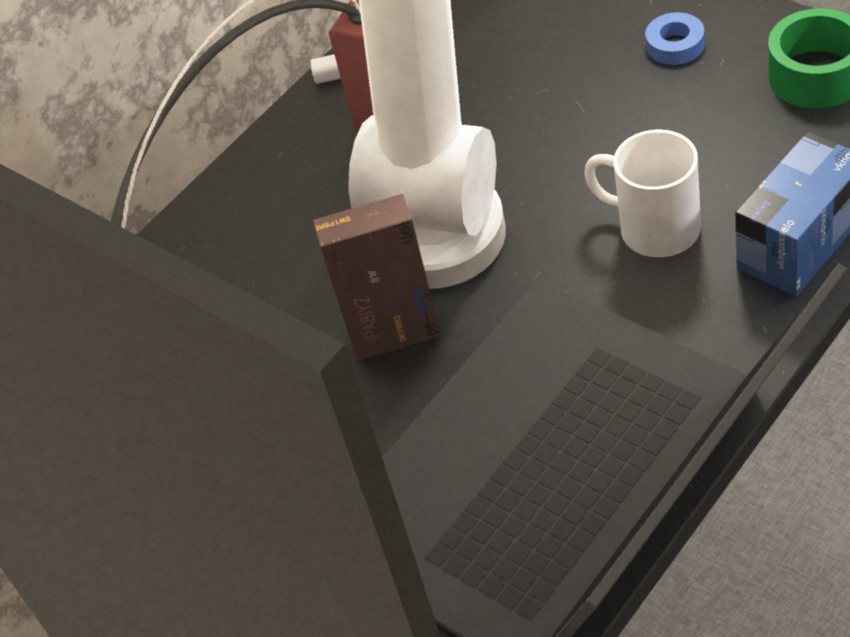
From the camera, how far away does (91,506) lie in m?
1.297

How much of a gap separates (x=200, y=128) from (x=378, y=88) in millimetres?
662

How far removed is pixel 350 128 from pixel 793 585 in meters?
1.018

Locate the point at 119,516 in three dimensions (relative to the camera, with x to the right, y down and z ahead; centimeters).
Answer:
(-23.9, 15.5, 126.3)

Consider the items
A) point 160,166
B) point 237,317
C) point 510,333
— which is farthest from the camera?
point 160,166

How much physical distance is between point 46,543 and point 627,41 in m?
0.813

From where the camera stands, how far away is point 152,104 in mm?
1994

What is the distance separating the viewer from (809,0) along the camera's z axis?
10.156 feet

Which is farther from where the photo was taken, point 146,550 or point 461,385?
point 461,385

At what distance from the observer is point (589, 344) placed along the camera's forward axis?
4.904 ft

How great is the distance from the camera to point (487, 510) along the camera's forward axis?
4.587 ft

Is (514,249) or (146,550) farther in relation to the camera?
(514,249)

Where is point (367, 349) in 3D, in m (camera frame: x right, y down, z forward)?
(-0.055, 0.030, 1.534)

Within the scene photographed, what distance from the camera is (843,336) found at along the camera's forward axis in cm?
258.1

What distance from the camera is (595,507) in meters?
1.381

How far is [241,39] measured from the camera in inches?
81.80

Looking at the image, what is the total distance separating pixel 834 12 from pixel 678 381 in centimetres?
47.5
